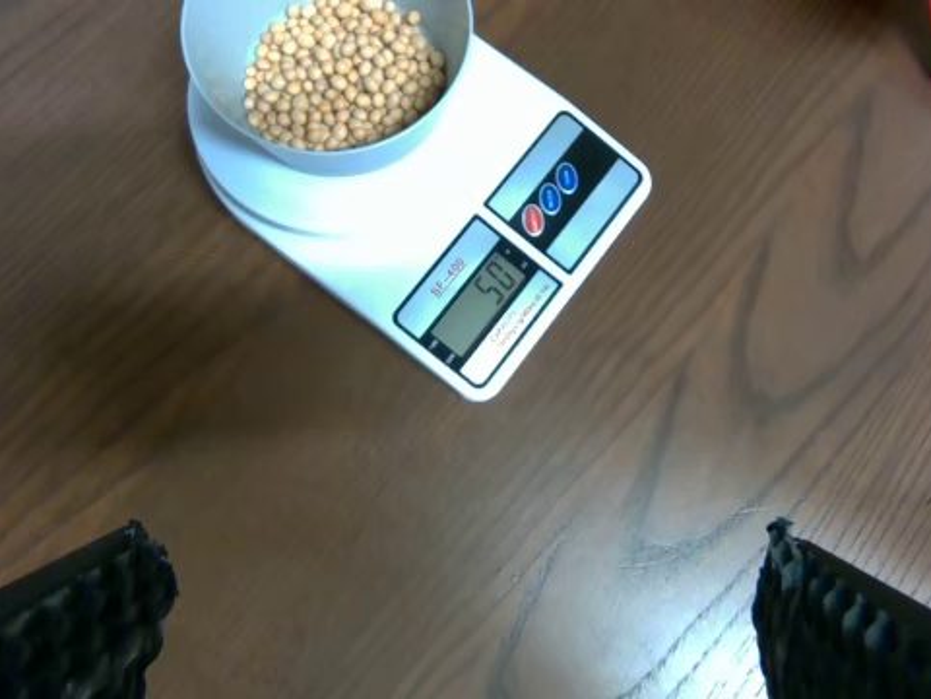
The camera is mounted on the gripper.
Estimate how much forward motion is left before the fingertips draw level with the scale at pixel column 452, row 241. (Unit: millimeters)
228
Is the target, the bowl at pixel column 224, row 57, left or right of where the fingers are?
left
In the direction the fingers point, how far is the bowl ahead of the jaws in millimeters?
235
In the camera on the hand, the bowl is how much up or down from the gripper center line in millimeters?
up by 67
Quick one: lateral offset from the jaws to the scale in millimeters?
left by 7
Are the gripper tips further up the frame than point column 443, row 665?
yes
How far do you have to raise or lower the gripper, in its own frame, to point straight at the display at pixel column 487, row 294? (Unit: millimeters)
down by 38
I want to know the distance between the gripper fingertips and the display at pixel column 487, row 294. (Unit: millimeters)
220
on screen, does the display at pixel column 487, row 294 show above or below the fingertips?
above
